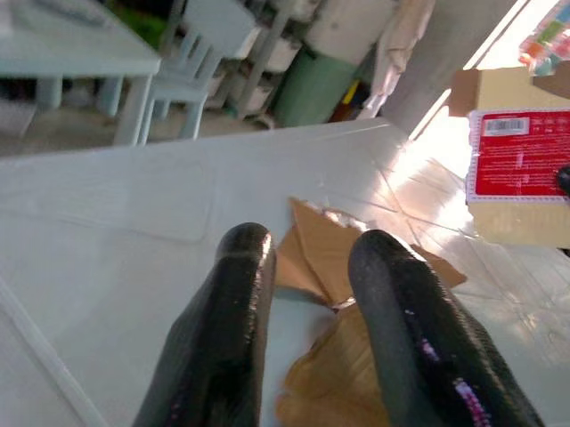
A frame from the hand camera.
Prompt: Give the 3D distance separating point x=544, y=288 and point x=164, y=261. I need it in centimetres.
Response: 45.6 centimetres

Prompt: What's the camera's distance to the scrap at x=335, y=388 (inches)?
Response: 6.5 inches

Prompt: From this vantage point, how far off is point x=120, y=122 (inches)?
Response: 44.0 inches

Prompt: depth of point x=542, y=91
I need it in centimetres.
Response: 30.8 centimetres

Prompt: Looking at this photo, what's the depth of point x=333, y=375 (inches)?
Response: 6.7 inches

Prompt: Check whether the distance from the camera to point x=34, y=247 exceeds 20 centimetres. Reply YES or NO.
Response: NO

